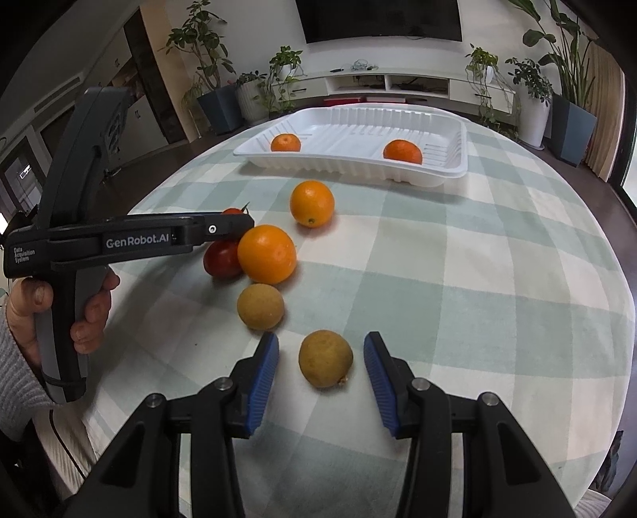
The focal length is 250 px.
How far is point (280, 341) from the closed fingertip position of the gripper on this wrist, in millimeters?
24

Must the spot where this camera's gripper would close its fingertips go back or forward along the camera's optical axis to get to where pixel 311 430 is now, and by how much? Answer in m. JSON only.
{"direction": "back", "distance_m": 0.028}

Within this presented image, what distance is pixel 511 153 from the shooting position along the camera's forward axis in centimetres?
24.0

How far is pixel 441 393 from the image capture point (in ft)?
0.22

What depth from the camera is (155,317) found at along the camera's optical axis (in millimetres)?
165

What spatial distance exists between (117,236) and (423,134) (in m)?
0.37

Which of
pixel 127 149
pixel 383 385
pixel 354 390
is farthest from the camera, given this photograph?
pixel 127 149

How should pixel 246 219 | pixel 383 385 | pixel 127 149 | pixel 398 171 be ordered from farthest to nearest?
pixel 127 149, pixel 398 171, pixel 246 219, pixel 383 385

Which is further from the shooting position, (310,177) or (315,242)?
(310,177)

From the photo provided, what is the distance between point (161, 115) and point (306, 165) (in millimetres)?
3505

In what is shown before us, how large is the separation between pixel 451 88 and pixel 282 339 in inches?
84.53

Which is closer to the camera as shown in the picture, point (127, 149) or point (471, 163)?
point (471, 163)

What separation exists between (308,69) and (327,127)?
218.0 centimetres

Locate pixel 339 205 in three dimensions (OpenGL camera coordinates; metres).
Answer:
(0.017, 0.062, -0.207)

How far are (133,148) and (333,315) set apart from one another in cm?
458.5

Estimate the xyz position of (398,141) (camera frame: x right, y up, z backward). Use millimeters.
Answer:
(76, 128, -199)

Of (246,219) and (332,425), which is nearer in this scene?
(332,425)

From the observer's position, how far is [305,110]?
1.201 ft

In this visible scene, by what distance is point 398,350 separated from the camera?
0.12 meters

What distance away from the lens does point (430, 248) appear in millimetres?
158

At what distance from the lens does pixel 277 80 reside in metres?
1.70

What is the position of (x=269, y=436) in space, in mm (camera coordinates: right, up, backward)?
(-25, -80, -101)

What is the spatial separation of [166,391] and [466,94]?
2247 millimetres

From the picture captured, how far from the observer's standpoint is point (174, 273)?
193 millimetres

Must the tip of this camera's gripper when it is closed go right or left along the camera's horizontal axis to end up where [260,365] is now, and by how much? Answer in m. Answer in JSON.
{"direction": "left", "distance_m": 0.024}

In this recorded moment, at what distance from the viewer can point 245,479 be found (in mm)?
86

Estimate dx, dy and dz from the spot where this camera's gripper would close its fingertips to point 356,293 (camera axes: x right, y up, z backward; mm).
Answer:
(22, 26, -18)
